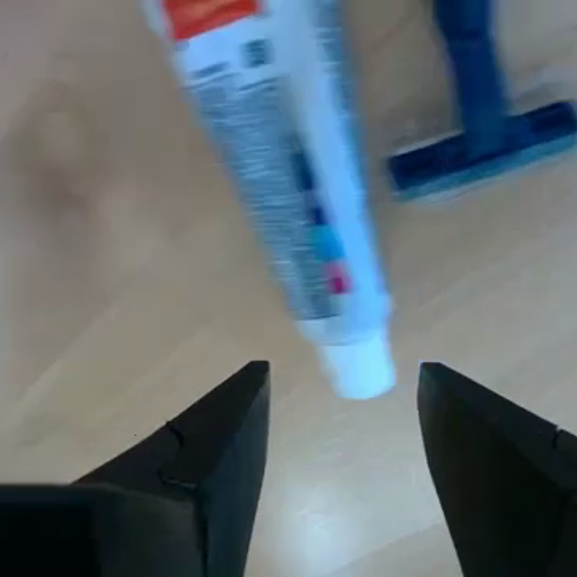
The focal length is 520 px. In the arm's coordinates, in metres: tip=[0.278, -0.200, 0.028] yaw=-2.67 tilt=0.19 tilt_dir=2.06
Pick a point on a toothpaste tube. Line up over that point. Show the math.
Toothpaste tube: at (260, 55)
Where the gripper would land: (337, 338)
Gap right in the picture ≈ -0.016 m
Gap up in the picture ≈ 0.061 m
Picture right, in the arm's axes = (cos(yaw), sin(yaw)) = (cos(-2.67), sin(-2.67)) = (-0.891, -0.454)
Picture up, in the arm's axes = (-sin(yaw), cos(yaw)) = (0.454, -0.891)
Move = gap right × picture right + gap up × picture up = -0.016 × (-0.891, -0.454) + 0.061 × (0.454, -0.891) = (0.042, -0.047) m
Goal = tip + move = (0.278, -0.200) + (0.042, -0.047) = (0.320, -0.247) m
Length of the move = √(0.042² + (-0.047)²) = 0.063 m
Lined up already (within 0.02 m)? 0.063 ≥ 0.02, so no
